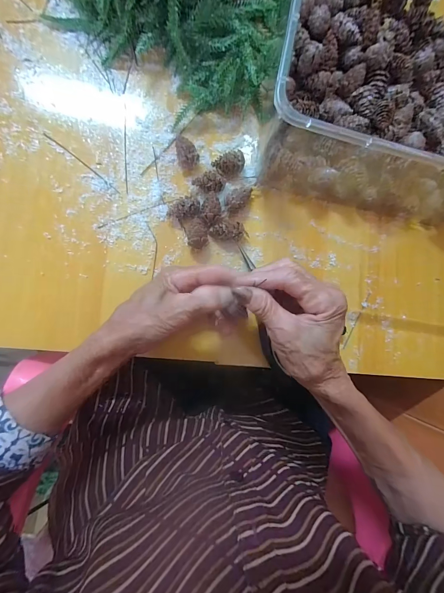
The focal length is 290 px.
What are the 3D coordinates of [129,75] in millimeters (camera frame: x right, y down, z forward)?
(-104, -249, 327)

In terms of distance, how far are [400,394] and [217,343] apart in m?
0.342

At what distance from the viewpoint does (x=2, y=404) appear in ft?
0.804

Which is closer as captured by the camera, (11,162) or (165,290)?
(165,290)

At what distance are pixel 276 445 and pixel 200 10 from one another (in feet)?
1.663

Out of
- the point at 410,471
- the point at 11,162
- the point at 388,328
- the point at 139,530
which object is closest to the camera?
the point at 139,530

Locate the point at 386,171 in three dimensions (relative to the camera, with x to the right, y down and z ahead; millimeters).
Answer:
(177, -134, 312)

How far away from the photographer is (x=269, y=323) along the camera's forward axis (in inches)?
9.29

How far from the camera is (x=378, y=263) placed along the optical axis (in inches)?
13.98

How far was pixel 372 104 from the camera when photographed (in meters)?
0.319

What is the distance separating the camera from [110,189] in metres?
0.313

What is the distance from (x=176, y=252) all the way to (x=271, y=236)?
0.112 m

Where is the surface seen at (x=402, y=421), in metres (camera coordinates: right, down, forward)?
(0.266, 0.184, 0.426)

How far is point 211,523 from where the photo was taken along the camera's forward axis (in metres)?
0.217

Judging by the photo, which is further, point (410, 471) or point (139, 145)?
point (139, 145)

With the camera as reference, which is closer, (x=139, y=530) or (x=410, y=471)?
(x=139, y=530)

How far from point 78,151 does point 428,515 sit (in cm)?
49.1

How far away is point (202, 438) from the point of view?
32.7 cm

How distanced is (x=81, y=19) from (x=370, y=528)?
0.706 m

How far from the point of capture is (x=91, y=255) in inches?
12.04

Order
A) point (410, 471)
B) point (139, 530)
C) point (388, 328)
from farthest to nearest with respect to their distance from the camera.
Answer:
point (388, 328) → point (410, 471) → point (139, 530)

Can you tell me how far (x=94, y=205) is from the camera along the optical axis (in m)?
0.310

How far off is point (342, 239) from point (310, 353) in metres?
0.183
